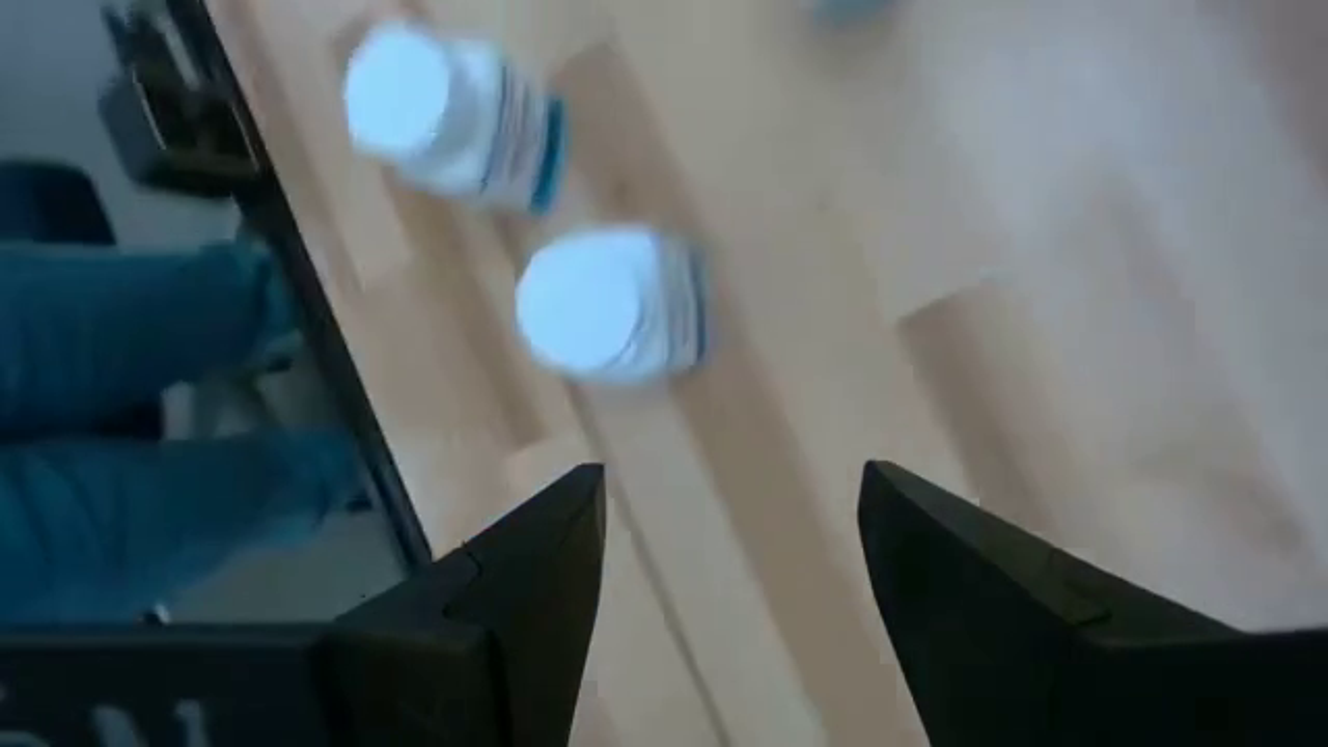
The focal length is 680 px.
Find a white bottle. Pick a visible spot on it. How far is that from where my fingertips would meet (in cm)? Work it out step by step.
Where the fingertips would meet: pixel (740, 494), depth ≈ 10.9 cm
White bottle: pixel (449, 115), depth ≈ 20.8 cm
Forward = object depth − fingertip depth = 20.8 − 10.9 = 9.9 cm
Right of the fingertips ≈ -8.0 cm
Down from the fingertips ≈ -10.1 cm
Straight-line distance = √(forward² + right² + down²) = √(9.9² + (-8.0)² + (-10.1)²) = 16.2 cm
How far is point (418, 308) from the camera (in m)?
0.310
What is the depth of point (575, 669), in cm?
8.7
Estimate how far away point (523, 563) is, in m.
0.070
